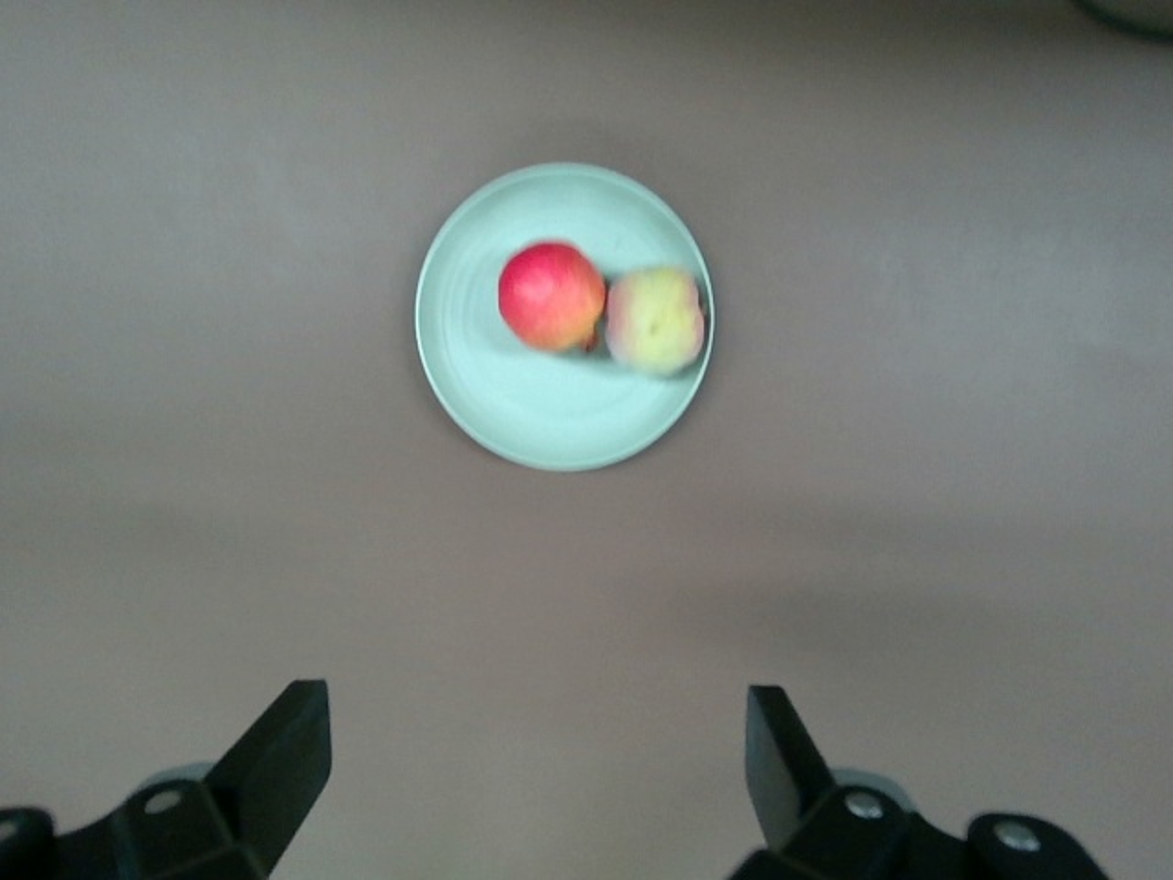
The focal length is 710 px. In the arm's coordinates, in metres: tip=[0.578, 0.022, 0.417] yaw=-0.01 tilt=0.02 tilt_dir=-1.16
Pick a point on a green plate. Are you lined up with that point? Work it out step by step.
Green plate: at (572, 411)
Going straight down, the gripper lands at: (569, 451)
Offset right in the image ≈ 0.004 m
Offset up in the image ≈ 0.031 m
Image right, in the arm's axes = (cos(yaw), sin(yaw)) = (cos(-0.01), sin(-0.01)) = (1.000, -0.010)
Image up, in the arm's axes = (-sin(yaw), cos(yaw)) = (0.010, 1.000)
Move = offset right · image right + offset up · image up = 0.004 · (1.000, -0.010) + 0.031 · (0.010, 1.000) = (0.004, 0.031) m
Goal = tip + move = (0.578, 0.022) + (0.004, 0.031) = (0.582, 0.053) m
Distance to move = √(0.004² + 0.031²) = 0.031 m
Lined up (within 0.02 m)? 0.031 ≥ 0.02, so no
